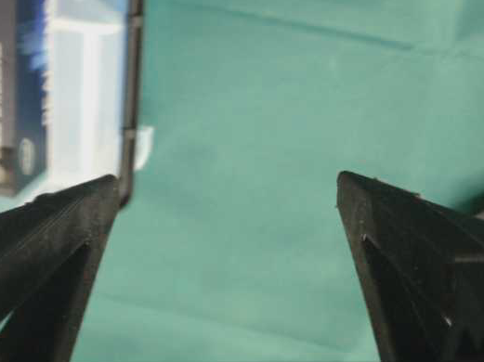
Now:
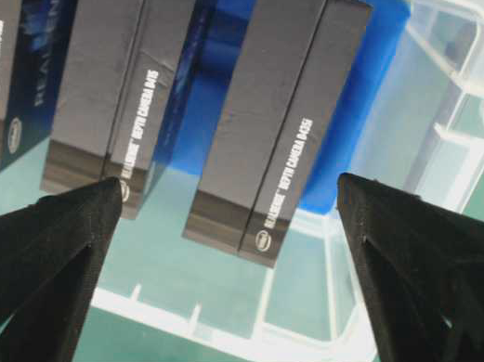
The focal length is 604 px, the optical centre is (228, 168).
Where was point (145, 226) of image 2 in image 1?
out of view
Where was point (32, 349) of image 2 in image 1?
on the gripper
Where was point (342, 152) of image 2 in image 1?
hidden
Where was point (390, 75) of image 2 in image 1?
out of view
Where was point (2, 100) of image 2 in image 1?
out of view
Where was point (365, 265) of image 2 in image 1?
on the gripper
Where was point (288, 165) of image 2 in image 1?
out of view
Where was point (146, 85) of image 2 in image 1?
out of view
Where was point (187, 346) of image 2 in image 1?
hidden
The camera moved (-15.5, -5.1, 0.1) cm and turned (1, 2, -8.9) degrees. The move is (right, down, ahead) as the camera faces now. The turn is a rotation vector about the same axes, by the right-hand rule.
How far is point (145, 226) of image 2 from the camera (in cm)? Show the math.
Match in image 1: out of view, so can't triangulate
Depth ≈ 35.1 cm
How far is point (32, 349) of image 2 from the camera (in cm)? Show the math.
Match in image 1: it moves with the camera, so can't triangulate
Depth ≈ 11.8 cm
